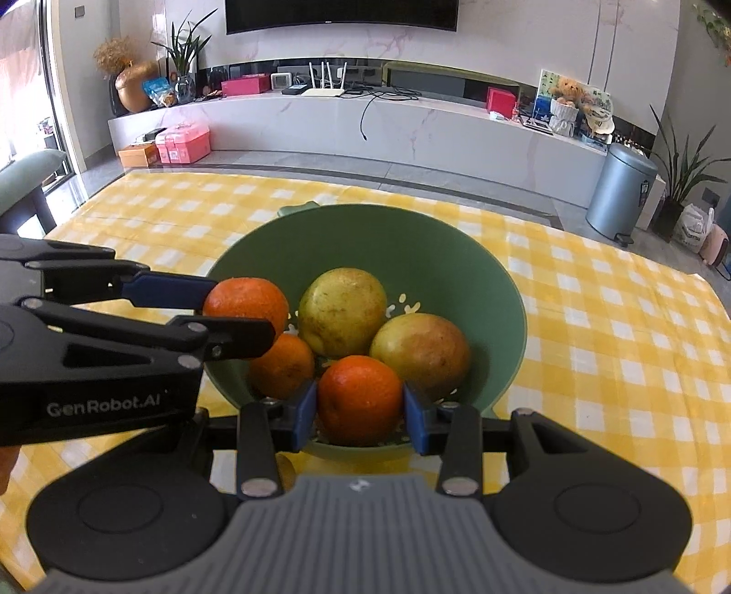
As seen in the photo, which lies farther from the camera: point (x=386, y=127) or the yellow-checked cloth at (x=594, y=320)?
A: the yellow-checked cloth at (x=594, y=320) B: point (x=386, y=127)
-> B
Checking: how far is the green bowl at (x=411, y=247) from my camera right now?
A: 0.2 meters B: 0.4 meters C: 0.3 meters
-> C
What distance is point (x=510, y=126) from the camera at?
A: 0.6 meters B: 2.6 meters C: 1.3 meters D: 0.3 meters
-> C
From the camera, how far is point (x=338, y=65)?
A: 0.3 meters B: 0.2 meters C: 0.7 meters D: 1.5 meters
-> D
